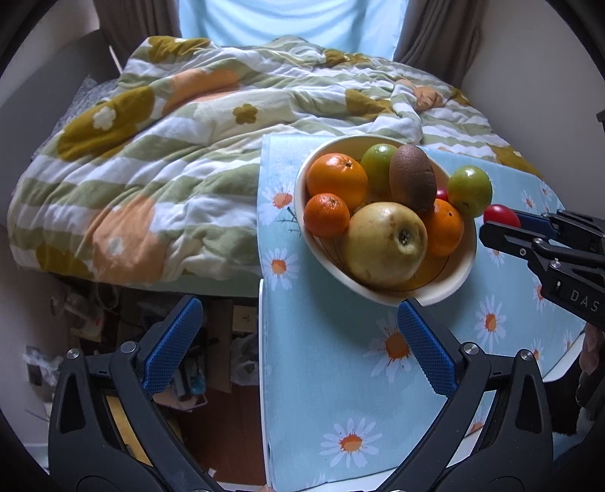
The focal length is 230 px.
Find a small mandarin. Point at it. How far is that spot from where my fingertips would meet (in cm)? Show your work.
Where the fingertips would meet: at (300, 292), depth ≈ 13.1 cm
Small mandarin: at (327, 215), depth ≈ 17.3 cm
Forward = object depth - fingertip depth = 17.3 - 13.1 = 4.2 cm
Right of the fingertips ≈ 2.0 cm
Down from the fingertips ≈ -4.6 cm
Straight-line distance = √(forward² + right² + down²) = √(4.2² + 2.0² + (-4.6)²) = 6.5 cm
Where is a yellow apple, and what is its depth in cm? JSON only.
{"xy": [385, 245], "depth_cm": 15.4}
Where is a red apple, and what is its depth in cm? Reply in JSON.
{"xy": [501, 215], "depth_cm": 11.8}
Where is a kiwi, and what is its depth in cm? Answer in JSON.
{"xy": [412, 177], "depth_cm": 17.4}
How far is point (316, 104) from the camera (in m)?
0.604
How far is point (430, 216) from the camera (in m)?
0.188
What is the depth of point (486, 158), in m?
0.537
